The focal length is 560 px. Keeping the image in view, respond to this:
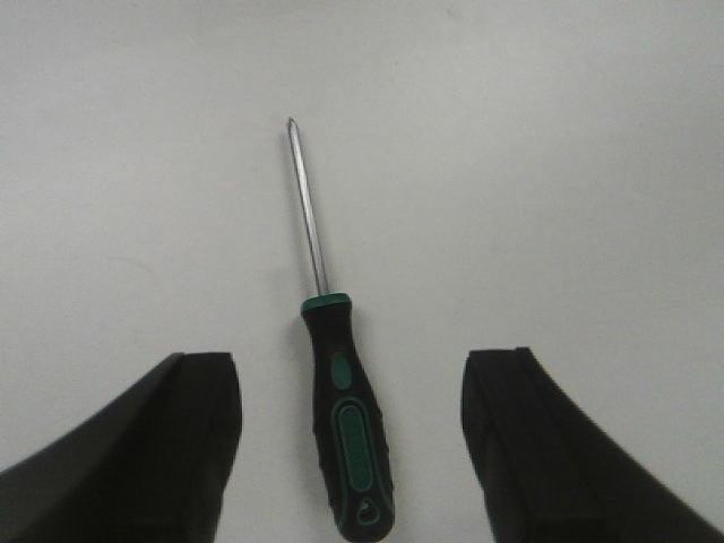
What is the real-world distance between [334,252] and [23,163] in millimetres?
172

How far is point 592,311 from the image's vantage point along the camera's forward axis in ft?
1.002

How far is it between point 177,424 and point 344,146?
0.805ft

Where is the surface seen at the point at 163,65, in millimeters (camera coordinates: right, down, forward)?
(-107, -103, 321)

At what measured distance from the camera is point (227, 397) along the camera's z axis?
103 millimetres

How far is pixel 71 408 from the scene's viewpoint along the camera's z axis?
0.888 feet

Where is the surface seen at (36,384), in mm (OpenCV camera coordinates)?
(-151, 67, 272)

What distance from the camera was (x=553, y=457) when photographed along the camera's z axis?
0.080 meters

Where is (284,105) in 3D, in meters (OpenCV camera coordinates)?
(-0.038, -0.080, 0.321)

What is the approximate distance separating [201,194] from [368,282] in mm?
102

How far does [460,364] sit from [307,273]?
94 mm

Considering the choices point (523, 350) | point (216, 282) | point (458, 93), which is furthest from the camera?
point (458, 93)

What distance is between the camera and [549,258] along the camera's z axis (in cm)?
31.1

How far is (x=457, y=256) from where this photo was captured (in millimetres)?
307

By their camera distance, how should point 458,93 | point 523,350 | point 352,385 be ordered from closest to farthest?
point 523,350
point 352,385
point 458,93

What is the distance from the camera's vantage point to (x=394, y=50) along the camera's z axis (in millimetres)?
337

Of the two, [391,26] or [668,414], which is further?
[391,26]

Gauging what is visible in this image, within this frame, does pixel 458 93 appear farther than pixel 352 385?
Yes

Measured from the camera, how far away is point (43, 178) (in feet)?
0.978

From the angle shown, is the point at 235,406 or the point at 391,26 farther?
the point at 391,26

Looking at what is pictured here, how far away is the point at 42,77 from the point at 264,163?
13.2 cm

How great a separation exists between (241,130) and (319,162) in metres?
0.047

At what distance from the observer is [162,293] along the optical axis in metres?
0.288
